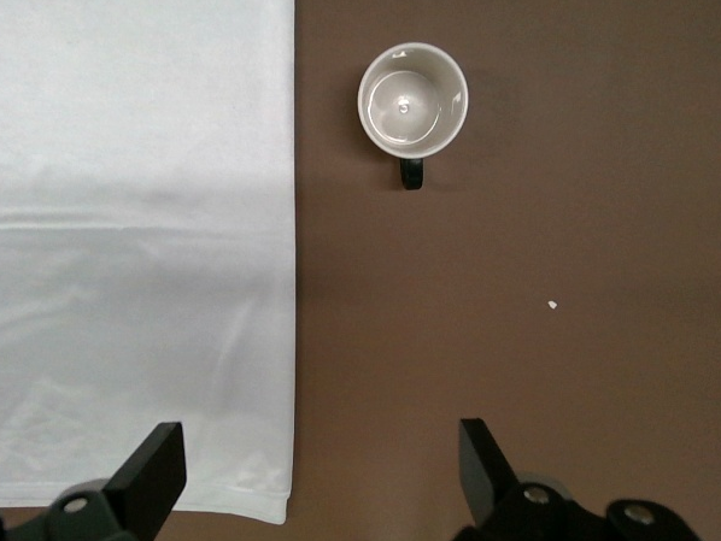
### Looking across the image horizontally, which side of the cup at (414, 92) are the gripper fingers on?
left

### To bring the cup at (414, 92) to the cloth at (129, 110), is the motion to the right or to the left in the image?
left

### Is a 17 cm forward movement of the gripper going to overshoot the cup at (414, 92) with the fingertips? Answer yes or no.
no

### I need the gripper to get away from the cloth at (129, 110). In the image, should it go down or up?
down

